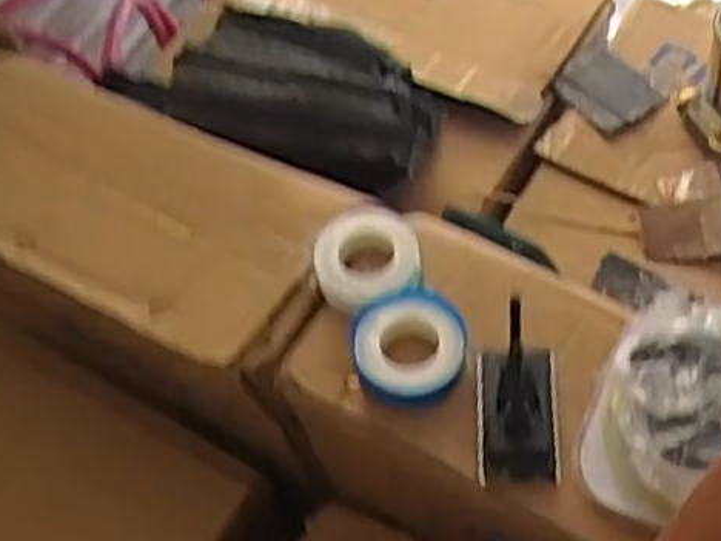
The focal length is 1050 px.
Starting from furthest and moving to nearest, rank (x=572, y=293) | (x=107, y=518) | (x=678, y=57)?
(x=678, y=57) > (x=107, y=518) > (x=572, y=293)

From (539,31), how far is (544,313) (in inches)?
16.17

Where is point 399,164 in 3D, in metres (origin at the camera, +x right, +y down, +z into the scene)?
(0.035, -0.089, 0.893)

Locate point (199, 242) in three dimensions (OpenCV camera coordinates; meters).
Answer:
(-0.108, -0.019, 0.747)

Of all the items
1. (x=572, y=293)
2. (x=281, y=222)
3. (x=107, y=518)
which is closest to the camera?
(x=572, y=293)

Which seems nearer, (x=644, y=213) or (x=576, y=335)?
(x=576, y=335)

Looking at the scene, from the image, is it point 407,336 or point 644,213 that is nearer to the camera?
point 407,336

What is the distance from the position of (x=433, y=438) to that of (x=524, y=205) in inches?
13.77

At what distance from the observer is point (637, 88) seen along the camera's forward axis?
980 millimetres

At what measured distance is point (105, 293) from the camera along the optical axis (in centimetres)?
73.4

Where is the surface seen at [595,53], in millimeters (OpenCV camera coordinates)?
(229, -213, 1010)

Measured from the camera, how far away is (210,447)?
0.885 meters

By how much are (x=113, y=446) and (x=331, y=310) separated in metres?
0.291

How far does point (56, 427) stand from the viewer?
2.989 ft

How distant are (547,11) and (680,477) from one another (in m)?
0.587

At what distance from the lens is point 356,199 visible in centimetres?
76.1

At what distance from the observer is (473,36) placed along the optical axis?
3.341ft

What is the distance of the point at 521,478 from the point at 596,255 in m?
0.342

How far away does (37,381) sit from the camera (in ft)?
3.057

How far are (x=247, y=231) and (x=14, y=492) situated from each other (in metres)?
0.322

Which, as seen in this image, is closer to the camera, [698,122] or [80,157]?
[80,157]

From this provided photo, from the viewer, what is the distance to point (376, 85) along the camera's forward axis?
88.9cm

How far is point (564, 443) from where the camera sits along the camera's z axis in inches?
24.53
